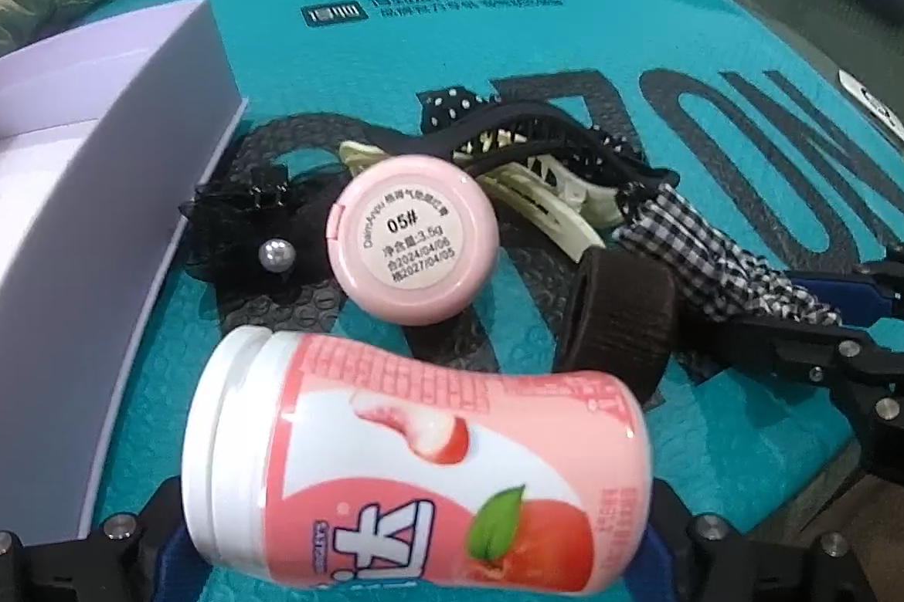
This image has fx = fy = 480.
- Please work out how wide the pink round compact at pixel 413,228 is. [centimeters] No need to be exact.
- 5 centimeters
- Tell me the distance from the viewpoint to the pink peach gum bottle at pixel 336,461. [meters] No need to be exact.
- 0.07 meters
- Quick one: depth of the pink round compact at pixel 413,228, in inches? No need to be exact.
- 5 inches
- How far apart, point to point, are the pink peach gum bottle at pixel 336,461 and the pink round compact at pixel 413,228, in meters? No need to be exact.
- 0.08 meters
